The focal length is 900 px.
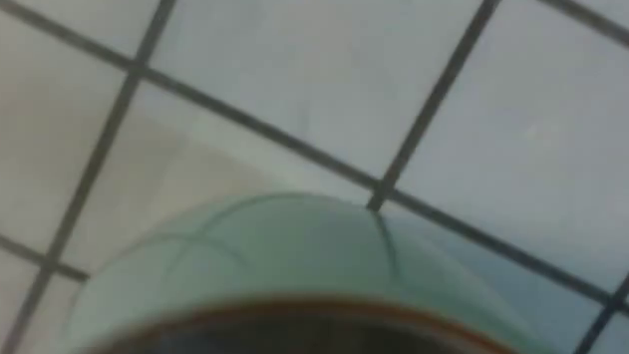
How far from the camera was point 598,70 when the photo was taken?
0.162 m

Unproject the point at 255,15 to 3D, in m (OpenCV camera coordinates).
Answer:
(-0.010, -0.027, 0.154)

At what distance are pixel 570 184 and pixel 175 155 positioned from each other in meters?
0.070

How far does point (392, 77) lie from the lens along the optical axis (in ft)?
0.521

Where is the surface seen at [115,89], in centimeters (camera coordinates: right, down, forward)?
(-3.5, -1.5, 15.5)

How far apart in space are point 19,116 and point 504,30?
84 mm

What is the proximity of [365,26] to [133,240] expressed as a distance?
56 millimetres

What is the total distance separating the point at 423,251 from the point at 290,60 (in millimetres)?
43

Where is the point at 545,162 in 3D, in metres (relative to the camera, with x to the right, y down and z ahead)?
(0.040, -0.002, 0.166)

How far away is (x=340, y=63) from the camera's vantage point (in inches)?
6.19

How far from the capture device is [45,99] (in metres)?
0.155

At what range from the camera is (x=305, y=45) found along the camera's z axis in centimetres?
15.6

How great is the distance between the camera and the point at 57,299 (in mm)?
165

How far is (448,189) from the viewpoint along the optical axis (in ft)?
0.543

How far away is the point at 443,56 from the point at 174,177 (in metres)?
0.051

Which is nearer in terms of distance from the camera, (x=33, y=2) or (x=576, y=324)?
(x=33, y=2)

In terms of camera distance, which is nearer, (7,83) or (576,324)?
(7,83)

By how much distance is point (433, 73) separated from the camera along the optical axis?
159mm

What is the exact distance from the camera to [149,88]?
0.510 ft

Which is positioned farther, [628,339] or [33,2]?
[628,339]

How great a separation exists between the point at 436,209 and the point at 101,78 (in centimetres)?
6.4
